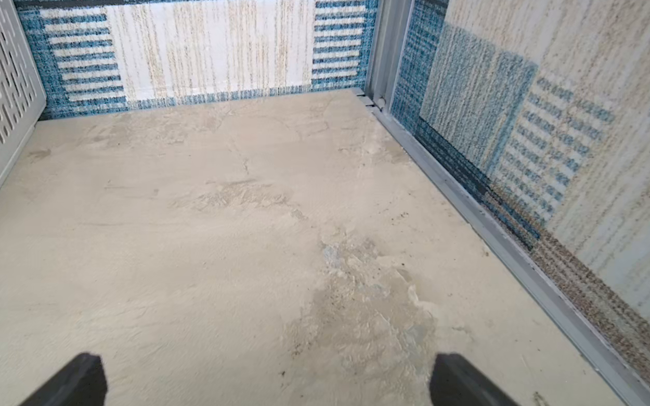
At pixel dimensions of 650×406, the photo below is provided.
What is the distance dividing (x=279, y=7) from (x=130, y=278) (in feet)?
1.132

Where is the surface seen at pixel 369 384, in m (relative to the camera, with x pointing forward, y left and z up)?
(0.211, -0.023, -0.095)

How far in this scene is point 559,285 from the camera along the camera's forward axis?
33.4 cm

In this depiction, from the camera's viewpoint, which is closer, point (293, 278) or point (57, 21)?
point (293, 278)

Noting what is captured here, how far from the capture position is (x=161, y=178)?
1.035 ft

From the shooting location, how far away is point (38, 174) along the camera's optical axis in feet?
0.988

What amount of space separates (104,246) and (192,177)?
10.0 cm

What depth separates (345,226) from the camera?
300 mm

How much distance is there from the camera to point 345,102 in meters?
0.445

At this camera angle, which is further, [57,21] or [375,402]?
[57,21]

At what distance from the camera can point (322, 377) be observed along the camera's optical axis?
21.0 cm

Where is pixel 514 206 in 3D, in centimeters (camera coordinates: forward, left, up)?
(36.3, -17.3, -0.2)

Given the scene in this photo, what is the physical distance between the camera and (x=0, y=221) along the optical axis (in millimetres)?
254

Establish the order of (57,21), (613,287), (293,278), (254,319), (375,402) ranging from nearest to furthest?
1. (375,402)
2. (254,319)
3. (293,278)
4. (613,287)
5. (57,21)

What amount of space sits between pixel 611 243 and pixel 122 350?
34.2 centimetres

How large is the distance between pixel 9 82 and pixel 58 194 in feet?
0.433

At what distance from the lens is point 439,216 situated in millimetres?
323

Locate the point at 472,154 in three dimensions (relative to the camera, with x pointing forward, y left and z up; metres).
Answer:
(0.400, -0.152, 0.049)

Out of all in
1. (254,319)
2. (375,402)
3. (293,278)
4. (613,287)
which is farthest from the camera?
(613,287)

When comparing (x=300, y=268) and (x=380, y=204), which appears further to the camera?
(x=380, y=204)

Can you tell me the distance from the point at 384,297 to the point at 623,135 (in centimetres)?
19.1

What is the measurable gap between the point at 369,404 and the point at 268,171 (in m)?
0.205

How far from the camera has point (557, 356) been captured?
24.2cm
